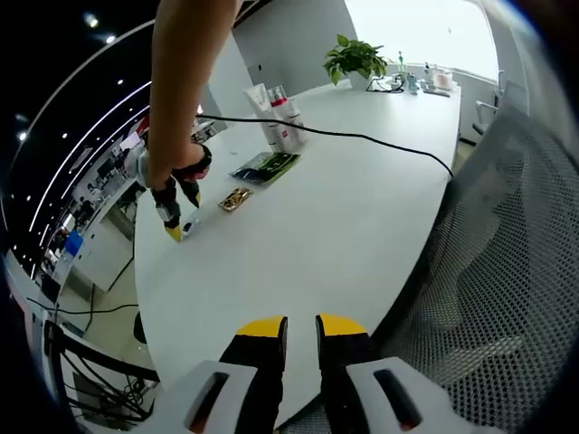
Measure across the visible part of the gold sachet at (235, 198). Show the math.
Actual size ~ 6.3 cm
Endpoints: (223, 210), (246, 189)
Size in pixels = sqrt((246 - 223)**2 + (210 - 189)**2) = 31 px
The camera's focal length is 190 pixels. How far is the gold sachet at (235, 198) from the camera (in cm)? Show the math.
Distance from the camera = focal length * actual size / size in pixels = 190 * 6.3 / 31 = 38.6 cm
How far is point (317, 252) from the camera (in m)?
0.230
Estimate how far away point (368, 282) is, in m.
0.185
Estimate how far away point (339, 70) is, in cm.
84.9
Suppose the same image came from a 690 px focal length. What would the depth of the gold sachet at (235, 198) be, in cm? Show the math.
Distance from the camera = focal length * actual size / size in pixels = 690 * 6.3 / 31 = 140.2 cm
